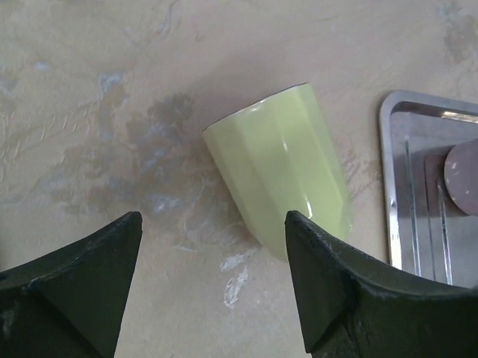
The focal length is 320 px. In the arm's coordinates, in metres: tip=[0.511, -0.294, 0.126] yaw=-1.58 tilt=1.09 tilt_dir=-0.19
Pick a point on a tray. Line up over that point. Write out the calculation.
Tray: at (436, 242)
Where the gripper would land: (176, 226)
Offset right in the picture ~ 0.274 m
Offset up in the picture ~ -0.015 m
Picture right, in the arm's axes = (cos(yaw), sin(yaw)) = (cos(-1.58), sin(-1.58)) = (-0.009, -1.000)
Picture up, in the arm's axes = (-sin(yaw), cos(yaw)) = (1.000, -0.009)
Move = offset right * picture right + offset up * picture up = 0.274 * (-0.009, -1.000) + (-0.015) * (1.000, -0.009) = (-0.017, -0.274) m
Target = tip + move = (0.511, -0.294) + (-0.017, -0.274) = (0.494, -0.568) m
Distance to move = sqrt((-0.017)**2 + (-0.274)**2) = 0.275 m
Lined up to begin with (within 0.02 m)? 0.275 >= 0.02, so no
